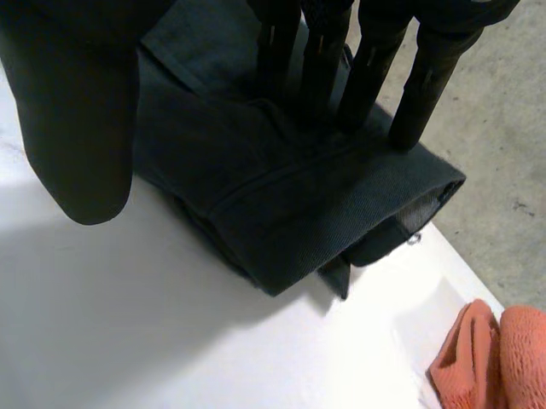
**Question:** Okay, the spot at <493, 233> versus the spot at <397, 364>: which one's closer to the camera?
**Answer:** The spot at <397, 364>.

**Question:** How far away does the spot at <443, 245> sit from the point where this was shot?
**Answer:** 481mm.

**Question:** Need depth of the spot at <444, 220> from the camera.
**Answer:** 524mm.

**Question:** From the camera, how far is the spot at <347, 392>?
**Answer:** 155mm.

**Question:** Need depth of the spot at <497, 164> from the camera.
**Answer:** 477mm.

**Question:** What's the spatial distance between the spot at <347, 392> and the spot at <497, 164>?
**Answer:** 456mm.

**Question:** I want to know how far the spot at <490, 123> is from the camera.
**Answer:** 475mm.

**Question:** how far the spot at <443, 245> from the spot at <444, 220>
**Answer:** 60mm.

